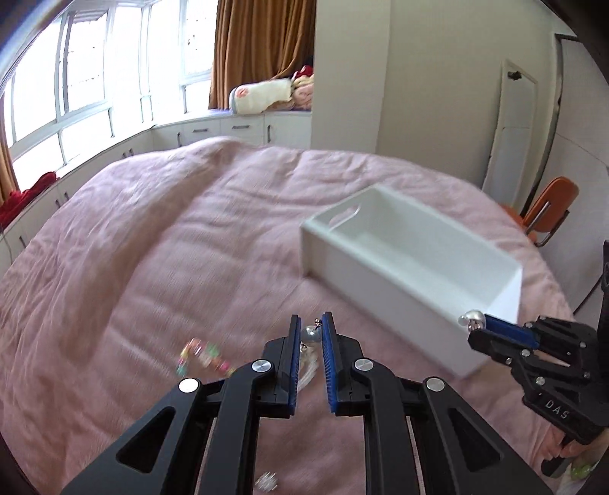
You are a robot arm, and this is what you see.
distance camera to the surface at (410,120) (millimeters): 1074
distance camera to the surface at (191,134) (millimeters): 1522
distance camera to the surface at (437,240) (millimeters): 335
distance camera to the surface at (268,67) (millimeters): 1488
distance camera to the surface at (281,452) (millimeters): 179
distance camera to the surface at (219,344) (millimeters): 254
